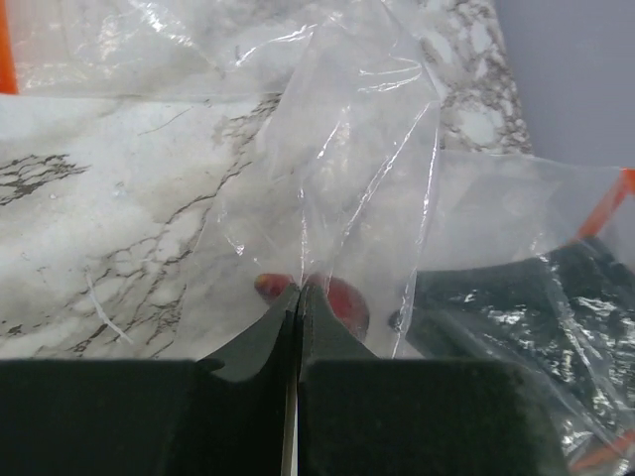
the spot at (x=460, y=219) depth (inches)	14.5
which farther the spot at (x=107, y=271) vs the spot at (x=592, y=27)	spot at (x=592, y=27)
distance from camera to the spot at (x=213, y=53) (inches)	9.4
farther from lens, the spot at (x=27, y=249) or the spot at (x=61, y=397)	spot at (x=27, y=249)
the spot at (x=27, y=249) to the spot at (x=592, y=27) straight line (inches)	24.9
